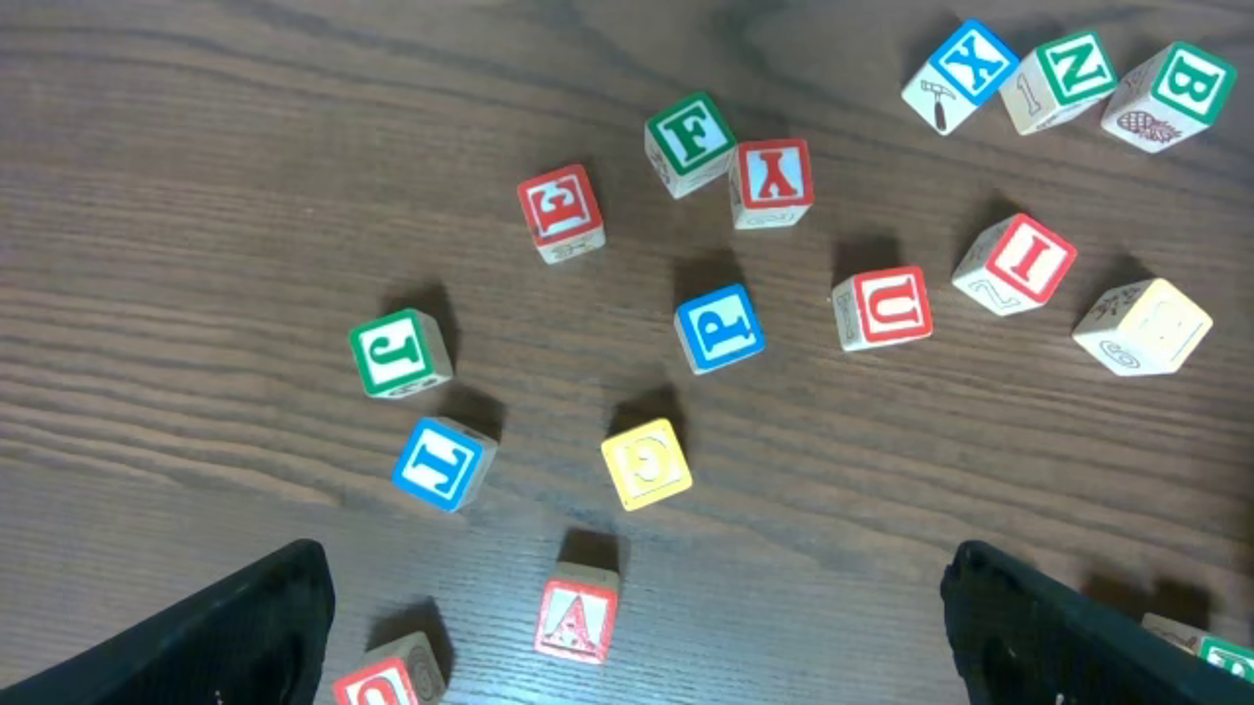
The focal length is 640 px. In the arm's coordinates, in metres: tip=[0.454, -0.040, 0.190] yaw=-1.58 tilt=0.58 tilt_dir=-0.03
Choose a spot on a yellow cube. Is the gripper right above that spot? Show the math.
Yellow cube: pixel (641, 451)
Spot straight below the gripper: (622, 484)
Gap right in the image ≈ 0.008 m
Gap up in the image ≈ 0.013 m
Image right, in the arm's axes = (cos(yaw), sin(yaw)) = (cos(-1.58), sin(-1.58)) = (-0.009, -1.000)
Image up, in the arm's axes = (-sin(yaw), cos(yaw)) = (1.000, -0.009)
Move = gap right × image right + gap up × image up = 0.008 × (-0.009, -1.000) + 0.013 × (1.000, -0.009) = (0.013, -0.008) m
Target = tip + move = (0.454, -0.040) + (0.013, -0.008) = (0.467, -0.048) m
Distance to move = √(0.013² + (-0.008)²) = 0.015 m
Lined up (within 0.02 m)? 0.015 < 0.02, so yes
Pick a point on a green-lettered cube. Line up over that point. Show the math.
Green-lettered cube: pixel (398, 341)
Spot straight below the gripper: (622, 484)
Gap right in the image ≈ -0.095 m
Gap up in the image ≈ 0.058 m
Image right, in the arm's axes = (cos(yaw), sin(yaw)) = (cos(-1.58), sin(-1.58)) = (-0.009, -1.000)
Image up, in the arm's axes = (-sin(yaw), cos(yaw)) = (1.000, -0.009)
Move = gap right × image right + gap up × image up = -0.095 × (-0.009, -1.000) + 0.058 × (1.000, -0.009) = (0.059, 0.094) m
Target = tip + move = (0.454, -0.040) + (0.059, 0.094) = (0.513, 0.054) m
Distance to move = √(0.059² + 0.094²) = 0.111 m
Already lined up (within 0.02 m)? 0.111 ≥ 0.02, so no
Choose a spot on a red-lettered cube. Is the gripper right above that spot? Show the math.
Red-lettered cube: pixel (555, 194)
Spot straight below the gripper: (622, 484)
Gap right in the image ≈ -0.030 m
Gap up in the image ≈ 0.122 m
Image right, in the arm's axes = (cos(yaw), sin(yaw)) = (cos(-1.58), sin(-1.58)) = (-0.009, -1.000)
Image up, in the arm's axes = (-sin(yaw), cos(yaw)) = (1.000, -0.009)
Move = gap right × image right + gap up × image up = -0.030 × (-0.009, -1.000) + 0.122 × (1.000, -0.009) = (0.122, 0.029) m
Target = tip + move = (0.454, -0.040) + (0.122, 0.029) = (0.576, -0.011) m
Distance to move = √(0.122² + 0.029²) = 0.125 m
Lined up (within 0.02 m)? 0.125 ≥ 0.02, so no
